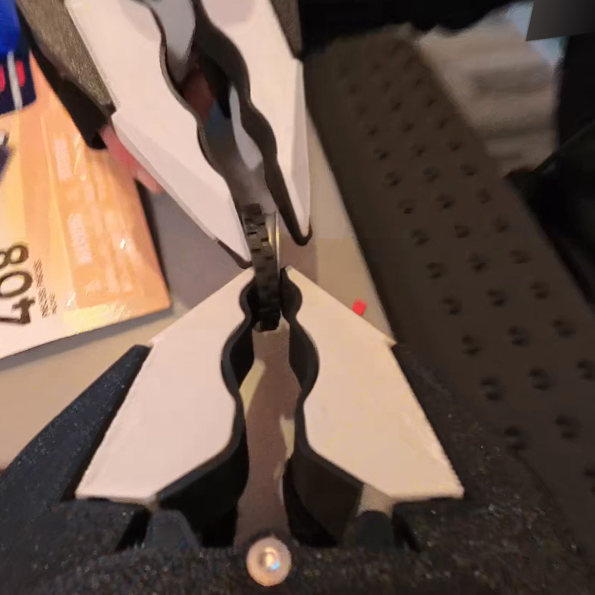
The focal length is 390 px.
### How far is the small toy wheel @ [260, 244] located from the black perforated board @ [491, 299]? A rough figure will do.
13 cm

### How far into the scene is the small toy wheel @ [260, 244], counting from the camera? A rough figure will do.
13 cm

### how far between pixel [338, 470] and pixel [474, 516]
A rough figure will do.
2 cm

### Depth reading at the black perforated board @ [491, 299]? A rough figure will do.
20 cm

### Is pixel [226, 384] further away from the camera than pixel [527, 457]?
no

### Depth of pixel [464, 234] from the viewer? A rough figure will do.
22 cm

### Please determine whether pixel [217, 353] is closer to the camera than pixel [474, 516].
no

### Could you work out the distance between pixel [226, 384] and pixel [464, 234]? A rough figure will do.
18 cm

